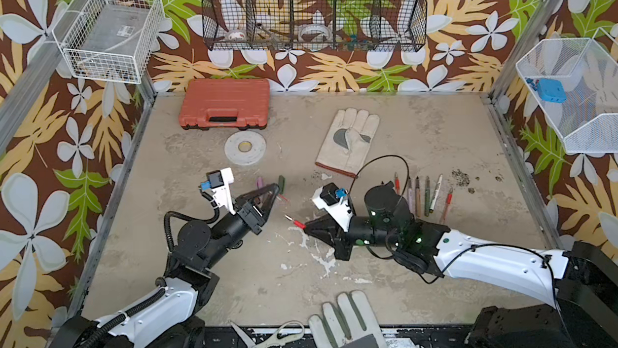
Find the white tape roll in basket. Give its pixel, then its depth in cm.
(317, 34), 109.2 cm
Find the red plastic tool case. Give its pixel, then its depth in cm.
(242, 103), 116.1 cm
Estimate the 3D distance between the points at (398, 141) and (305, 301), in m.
0.534
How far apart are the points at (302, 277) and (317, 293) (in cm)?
5.0
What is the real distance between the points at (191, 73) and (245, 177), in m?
0.421
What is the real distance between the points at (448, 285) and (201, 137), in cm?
78.4
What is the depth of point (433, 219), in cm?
94.2
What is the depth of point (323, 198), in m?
0.671
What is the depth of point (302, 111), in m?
1.186
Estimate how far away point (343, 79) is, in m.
1.222
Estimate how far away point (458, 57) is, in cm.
115.0
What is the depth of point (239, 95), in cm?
117.3
